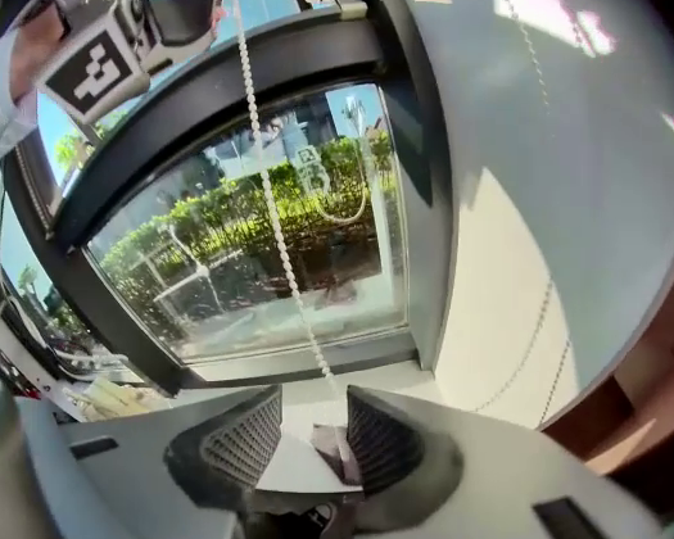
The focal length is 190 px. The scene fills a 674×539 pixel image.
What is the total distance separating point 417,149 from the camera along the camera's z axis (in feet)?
0.792

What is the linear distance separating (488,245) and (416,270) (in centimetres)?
19.0

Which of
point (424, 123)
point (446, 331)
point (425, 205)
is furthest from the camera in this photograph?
point (446, 331)

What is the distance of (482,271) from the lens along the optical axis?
220mm

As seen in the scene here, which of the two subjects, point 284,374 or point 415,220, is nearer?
point 415,220

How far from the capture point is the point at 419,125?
0.698ft

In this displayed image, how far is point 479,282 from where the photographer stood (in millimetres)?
230

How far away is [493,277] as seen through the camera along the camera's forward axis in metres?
0.200

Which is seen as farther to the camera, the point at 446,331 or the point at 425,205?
the point at 446,331

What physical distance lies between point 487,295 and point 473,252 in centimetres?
5.8

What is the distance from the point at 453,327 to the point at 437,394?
208 millimetres

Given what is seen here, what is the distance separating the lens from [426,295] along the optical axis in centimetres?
36.5

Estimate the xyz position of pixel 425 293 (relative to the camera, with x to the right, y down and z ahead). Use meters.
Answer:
(0.176, 0.044, 0.369)

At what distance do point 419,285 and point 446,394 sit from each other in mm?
260

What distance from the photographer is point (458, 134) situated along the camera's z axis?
188 millimetres

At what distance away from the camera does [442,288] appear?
31.7 cm

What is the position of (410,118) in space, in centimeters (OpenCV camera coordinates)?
(10.2, -20.3, 22.5)
